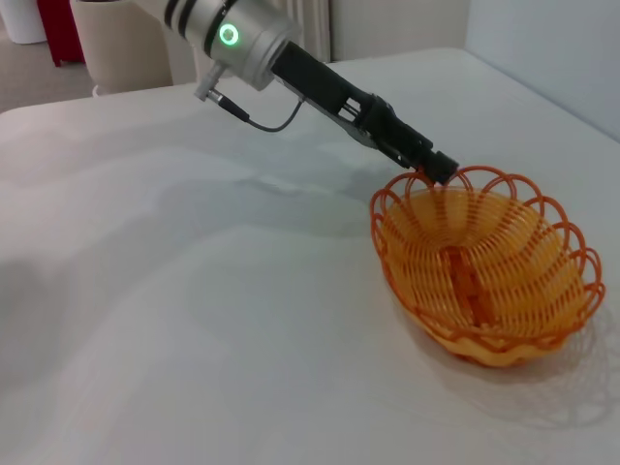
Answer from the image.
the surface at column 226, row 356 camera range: 0.35 m
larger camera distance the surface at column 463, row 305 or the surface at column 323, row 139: The surface at column 323, row 139
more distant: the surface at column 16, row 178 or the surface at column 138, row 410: The surface at column 16, row 178
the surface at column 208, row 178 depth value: 0.53 m
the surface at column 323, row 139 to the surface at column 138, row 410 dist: 0.35 m
